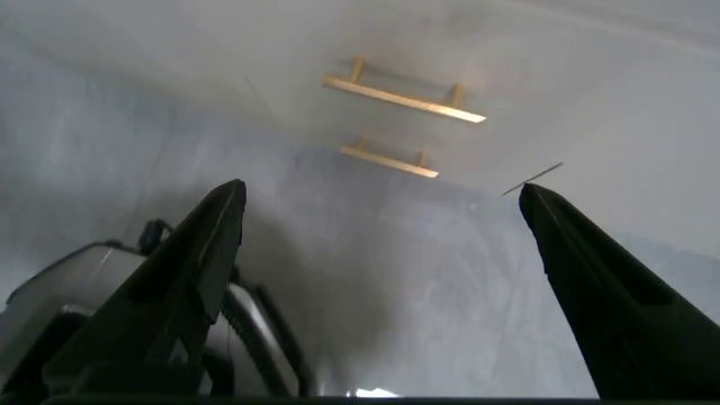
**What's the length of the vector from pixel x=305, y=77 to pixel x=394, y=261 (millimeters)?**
442 millimeters

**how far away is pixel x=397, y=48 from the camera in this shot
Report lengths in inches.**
12 inches

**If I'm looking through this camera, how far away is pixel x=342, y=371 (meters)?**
0.74 meters

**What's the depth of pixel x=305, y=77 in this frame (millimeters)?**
413 millimeters

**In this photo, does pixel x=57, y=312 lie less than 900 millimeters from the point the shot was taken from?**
yes

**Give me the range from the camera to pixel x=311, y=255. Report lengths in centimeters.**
75 centimeters

